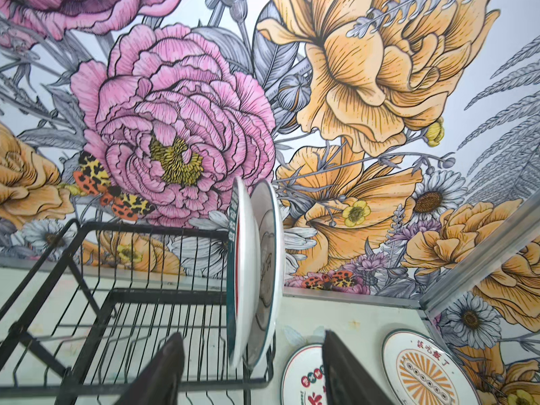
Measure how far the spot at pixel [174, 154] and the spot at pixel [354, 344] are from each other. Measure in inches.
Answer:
21.9 in
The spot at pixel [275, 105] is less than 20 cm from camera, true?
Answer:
No
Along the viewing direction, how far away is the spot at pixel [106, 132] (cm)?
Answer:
37.0 cm
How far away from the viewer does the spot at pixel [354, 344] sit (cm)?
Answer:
53.5 cm
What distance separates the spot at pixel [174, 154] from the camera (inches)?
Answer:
15.7 in
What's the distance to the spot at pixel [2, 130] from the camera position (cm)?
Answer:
35.3 cm
